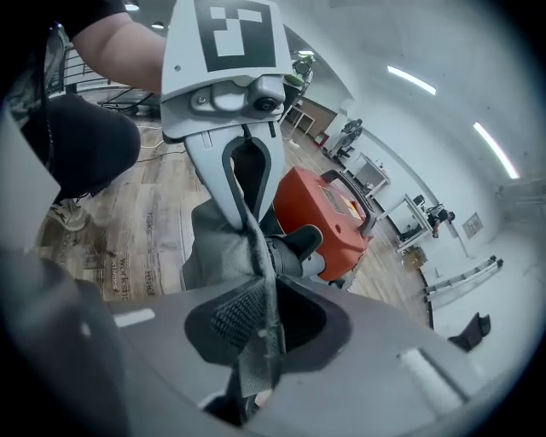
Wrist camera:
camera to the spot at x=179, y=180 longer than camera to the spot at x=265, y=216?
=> Yes.
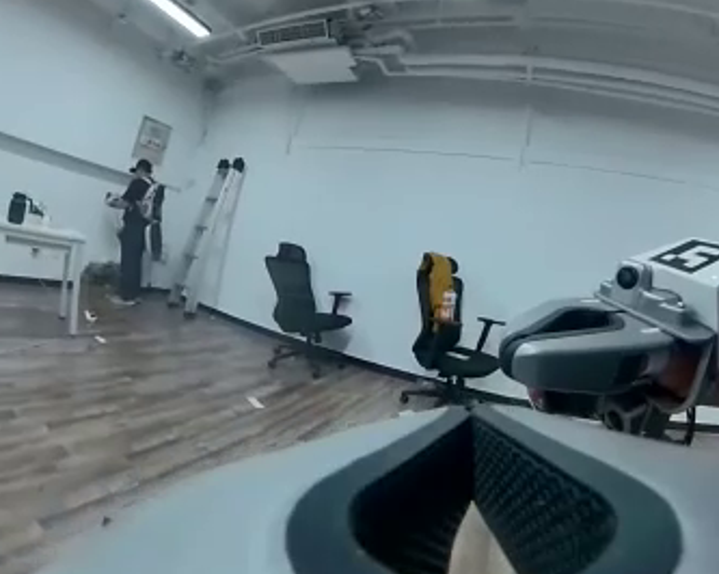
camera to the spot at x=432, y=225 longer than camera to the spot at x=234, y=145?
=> No.
